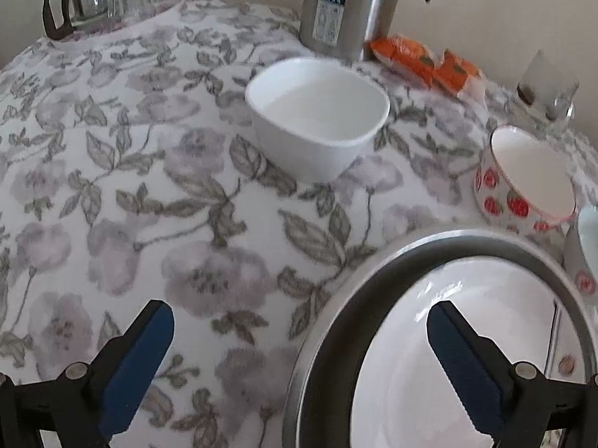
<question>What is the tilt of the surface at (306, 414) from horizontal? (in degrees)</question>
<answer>around 2°</answer>
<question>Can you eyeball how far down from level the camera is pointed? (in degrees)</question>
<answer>around 58°</answer>
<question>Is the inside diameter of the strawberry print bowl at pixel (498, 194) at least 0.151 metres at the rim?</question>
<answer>no</answer>
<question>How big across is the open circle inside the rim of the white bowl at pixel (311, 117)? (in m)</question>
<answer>around 0.106 metres</answer>
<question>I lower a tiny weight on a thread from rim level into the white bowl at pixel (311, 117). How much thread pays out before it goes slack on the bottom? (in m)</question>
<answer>around 0.057 metres</answer>
